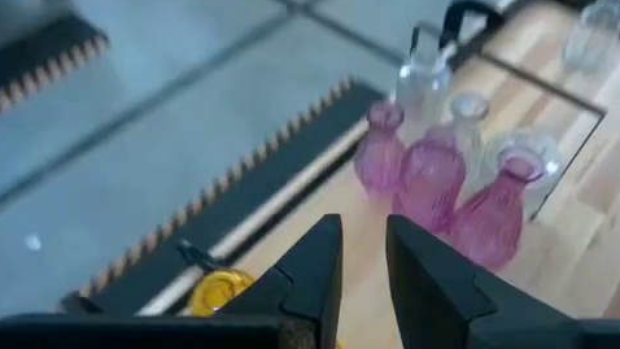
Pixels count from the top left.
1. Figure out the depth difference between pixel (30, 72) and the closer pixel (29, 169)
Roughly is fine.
About 0.3 metres
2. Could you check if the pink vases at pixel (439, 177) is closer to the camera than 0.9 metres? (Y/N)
Y
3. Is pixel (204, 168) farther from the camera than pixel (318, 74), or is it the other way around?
Pixel (318, 74)
